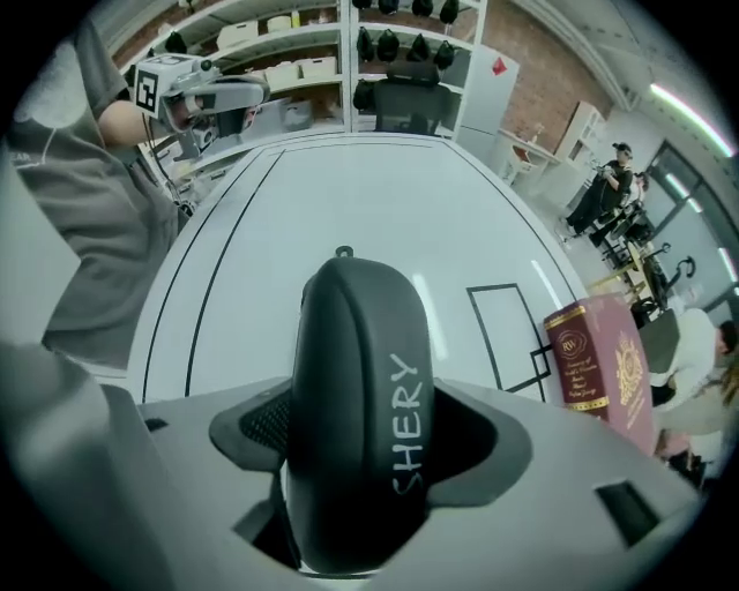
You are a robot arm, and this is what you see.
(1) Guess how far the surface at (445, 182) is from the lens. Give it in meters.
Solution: about 0.251 meters
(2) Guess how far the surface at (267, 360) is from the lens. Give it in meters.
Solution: about 0.119 meters
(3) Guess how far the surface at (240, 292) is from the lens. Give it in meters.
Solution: about 0.144 meters
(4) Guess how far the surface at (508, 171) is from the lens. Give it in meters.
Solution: about 1.642 meters
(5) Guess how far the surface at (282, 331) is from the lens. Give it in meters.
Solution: about 0.130 meters
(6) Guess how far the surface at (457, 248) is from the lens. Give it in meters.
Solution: about 0.181 meters
